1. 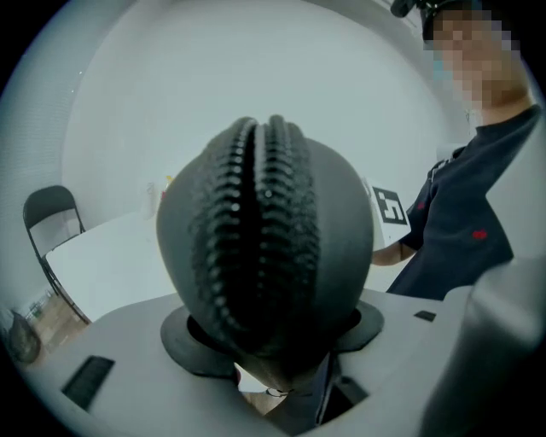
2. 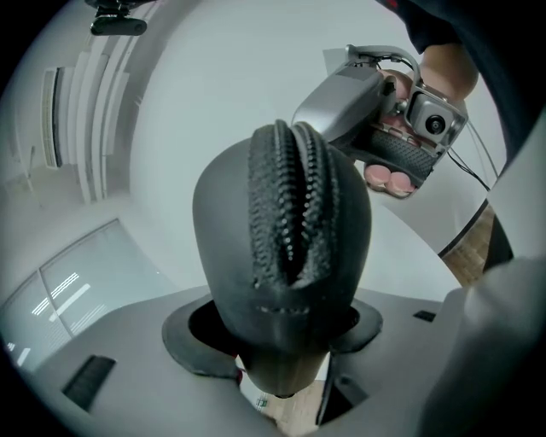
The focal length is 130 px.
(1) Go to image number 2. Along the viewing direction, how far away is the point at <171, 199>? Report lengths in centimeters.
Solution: 92.1cm
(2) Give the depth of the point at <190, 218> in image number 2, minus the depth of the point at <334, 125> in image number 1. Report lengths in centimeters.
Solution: 38.7cm
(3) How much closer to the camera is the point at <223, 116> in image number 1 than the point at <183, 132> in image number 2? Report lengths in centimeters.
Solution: 14.2cm
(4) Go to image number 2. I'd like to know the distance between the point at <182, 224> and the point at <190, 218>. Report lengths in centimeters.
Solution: 15.8cm
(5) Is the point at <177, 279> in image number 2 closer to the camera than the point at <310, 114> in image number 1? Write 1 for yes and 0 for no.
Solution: 0
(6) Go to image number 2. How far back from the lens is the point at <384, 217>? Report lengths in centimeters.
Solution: 51.2cm
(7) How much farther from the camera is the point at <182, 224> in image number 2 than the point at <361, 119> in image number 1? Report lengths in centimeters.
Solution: 45.8cm
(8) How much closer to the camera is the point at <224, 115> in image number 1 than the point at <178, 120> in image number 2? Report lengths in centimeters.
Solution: 11.4cm
